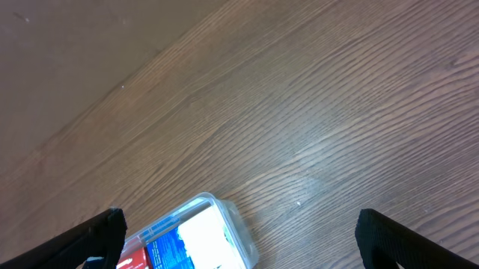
(1) Moving forward 100 millimetres along where it's aimed, does the hand stay short of the container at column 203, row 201? True or false?
Solution: true
(2) Does the container appear on the left or right relative to the tool tip?
Solution: left
